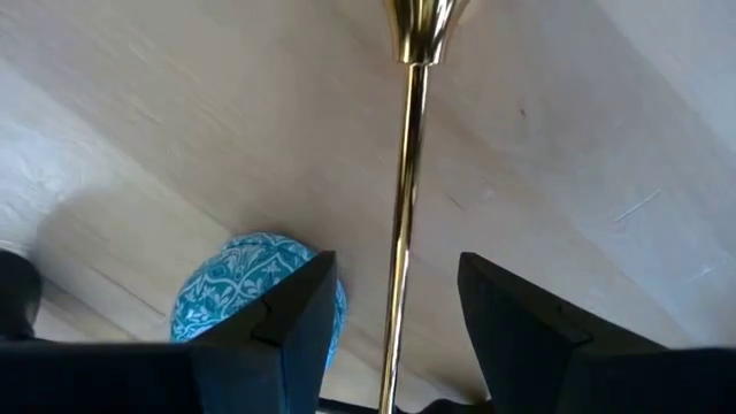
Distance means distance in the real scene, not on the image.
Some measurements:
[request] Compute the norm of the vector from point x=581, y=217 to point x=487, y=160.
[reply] about 3.8 cm
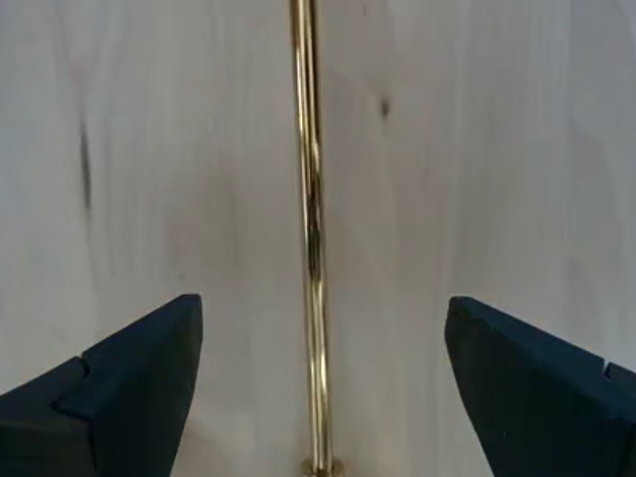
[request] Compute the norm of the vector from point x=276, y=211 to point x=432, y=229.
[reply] about 4.5 cm
